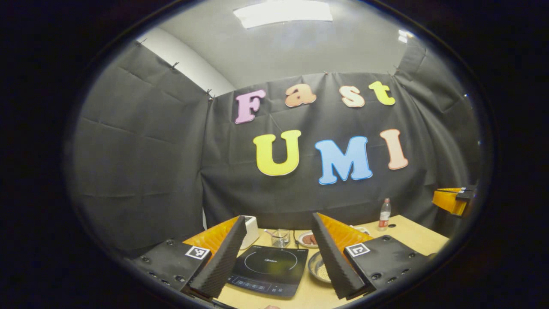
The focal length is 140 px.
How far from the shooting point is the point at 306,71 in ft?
7.91

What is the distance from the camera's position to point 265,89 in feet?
4.01

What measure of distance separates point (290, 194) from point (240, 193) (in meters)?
0.38

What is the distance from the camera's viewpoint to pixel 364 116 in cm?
86.2

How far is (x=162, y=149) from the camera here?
0.77 m

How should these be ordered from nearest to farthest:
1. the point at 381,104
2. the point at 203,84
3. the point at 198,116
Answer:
the point at 381,104 < the point at 198,116 < the point at 203,84

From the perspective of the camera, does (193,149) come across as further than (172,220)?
Yes

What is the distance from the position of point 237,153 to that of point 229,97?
2.558ft

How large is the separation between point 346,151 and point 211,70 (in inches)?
123.97

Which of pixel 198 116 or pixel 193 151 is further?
pixel 198 116

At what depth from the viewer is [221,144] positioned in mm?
1138

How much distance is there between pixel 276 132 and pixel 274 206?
2.037 ft

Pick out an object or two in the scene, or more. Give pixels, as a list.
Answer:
- induction cooktop [268,268]
- wooden worktop [411,234]
- pot [317,264]

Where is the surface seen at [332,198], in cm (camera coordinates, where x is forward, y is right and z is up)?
(82.0, 38.8, -31.9)

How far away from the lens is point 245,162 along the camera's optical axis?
102.9cm

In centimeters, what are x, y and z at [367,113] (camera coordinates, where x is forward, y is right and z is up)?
(85.7, 74.2, 39.5)

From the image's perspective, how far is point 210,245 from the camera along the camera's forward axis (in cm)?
7.9

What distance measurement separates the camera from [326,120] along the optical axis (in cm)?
94.1
